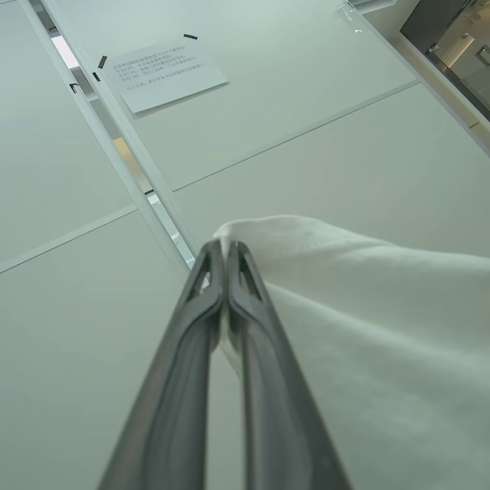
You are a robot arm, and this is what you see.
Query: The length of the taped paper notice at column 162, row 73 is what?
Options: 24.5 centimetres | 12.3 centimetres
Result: 24.5 centimetres
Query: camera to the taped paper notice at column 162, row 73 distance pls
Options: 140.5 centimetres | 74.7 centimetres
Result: 74.7 centimetres
